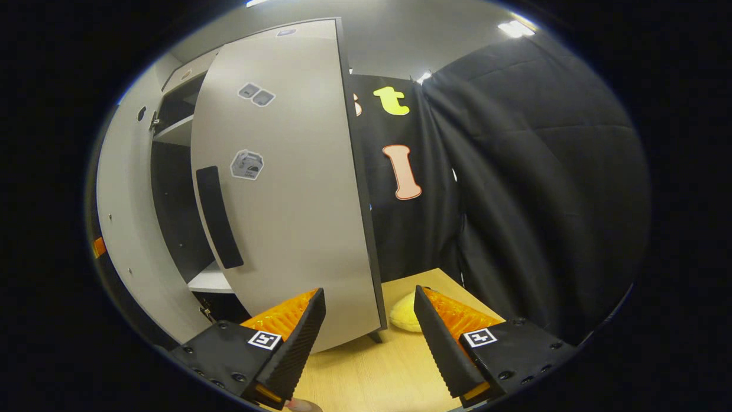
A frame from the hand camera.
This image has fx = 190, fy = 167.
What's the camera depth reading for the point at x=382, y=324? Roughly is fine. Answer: 38 cm
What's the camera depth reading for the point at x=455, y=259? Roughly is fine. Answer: 96 cm
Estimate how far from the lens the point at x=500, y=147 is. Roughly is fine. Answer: 65 cm
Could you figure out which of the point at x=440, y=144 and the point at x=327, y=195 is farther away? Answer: the point at x=440, y=144
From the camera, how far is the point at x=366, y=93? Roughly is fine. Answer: 94 cm
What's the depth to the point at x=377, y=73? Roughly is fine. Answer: 102 cm
